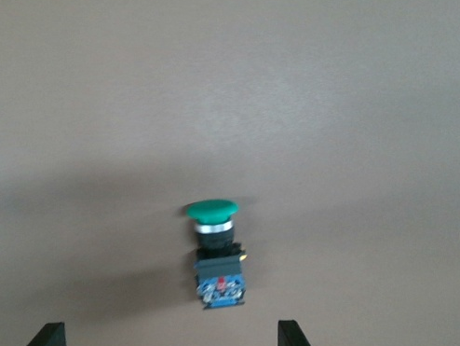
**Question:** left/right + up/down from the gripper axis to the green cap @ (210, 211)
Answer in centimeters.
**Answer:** Go 2.3 cm right and 3.6 cm up.

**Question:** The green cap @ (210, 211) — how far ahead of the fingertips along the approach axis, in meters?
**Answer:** It's 0.109 m.

